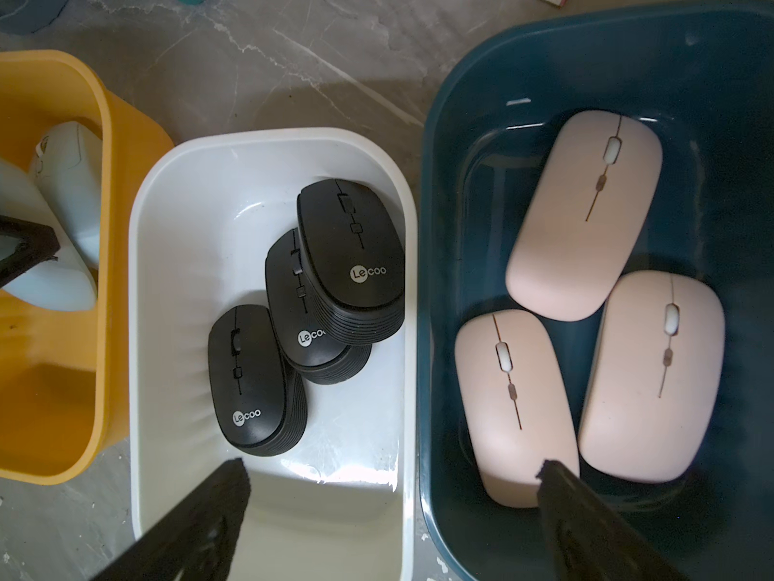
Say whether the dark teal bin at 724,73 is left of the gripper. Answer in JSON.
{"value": false}
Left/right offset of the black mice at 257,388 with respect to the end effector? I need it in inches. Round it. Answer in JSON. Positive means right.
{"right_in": -3}
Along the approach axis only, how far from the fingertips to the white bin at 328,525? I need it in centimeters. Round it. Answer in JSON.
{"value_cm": 8}
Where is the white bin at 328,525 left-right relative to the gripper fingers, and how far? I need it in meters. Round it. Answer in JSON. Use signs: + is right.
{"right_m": -0.04}
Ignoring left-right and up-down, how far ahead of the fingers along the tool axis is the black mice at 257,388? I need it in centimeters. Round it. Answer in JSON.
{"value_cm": 10}
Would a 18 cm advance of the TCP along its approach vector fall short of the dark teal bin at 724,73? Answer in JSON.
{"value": false}
